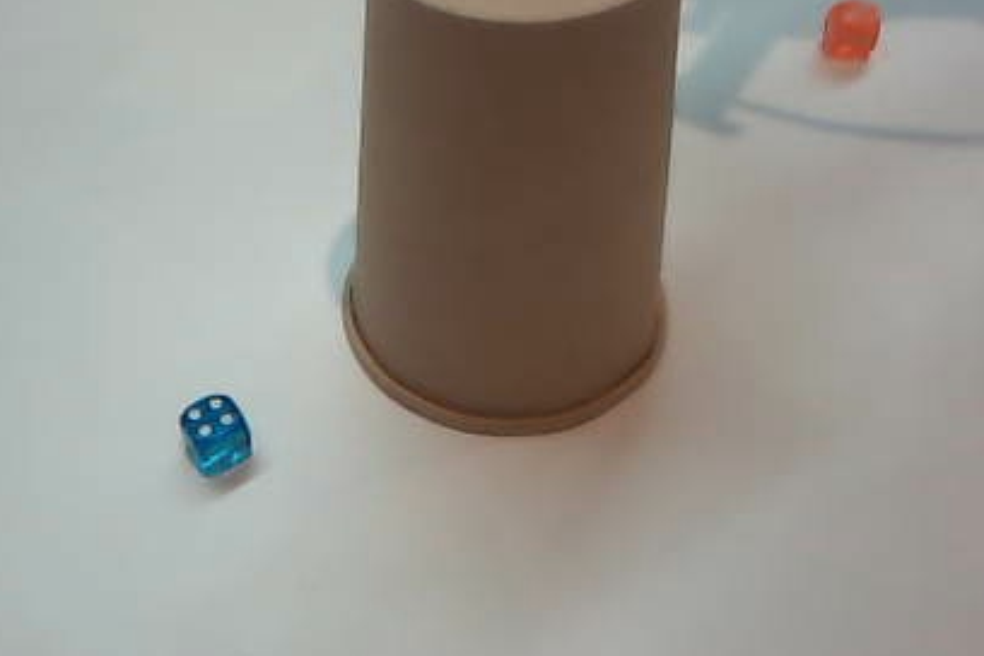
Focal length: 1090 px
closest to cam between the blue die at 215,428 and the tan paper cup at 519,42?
tan paper cup
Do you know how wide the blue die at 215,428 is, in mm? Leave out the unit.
12
